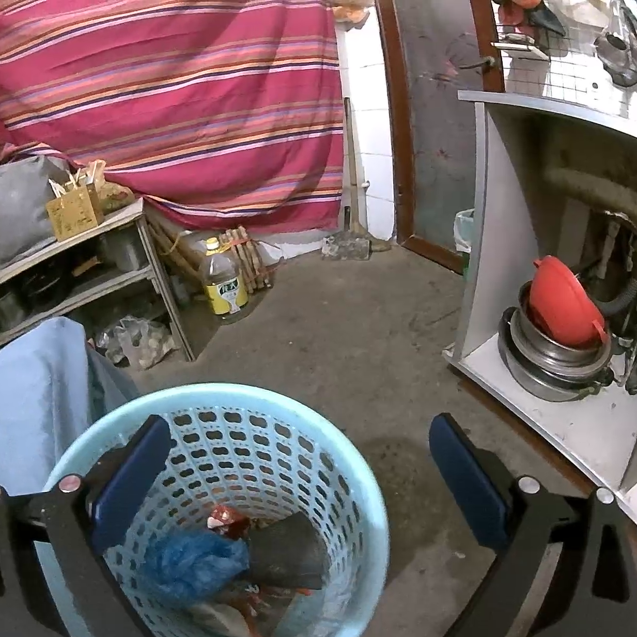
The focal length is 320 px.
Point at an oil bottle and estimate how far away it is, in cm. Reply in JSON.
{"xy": [220, 276], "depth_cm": 117.6}
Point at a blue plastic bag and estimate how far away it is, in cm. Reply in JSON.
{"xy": [186, 568], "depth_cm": 22.0}
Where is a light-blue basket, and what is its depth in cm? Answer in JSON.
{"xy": [249, 448], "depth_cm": 28.3}
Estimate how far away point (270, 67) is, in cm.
100.6
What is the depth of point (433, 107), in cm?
102.2
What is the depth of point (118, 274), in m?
0.916
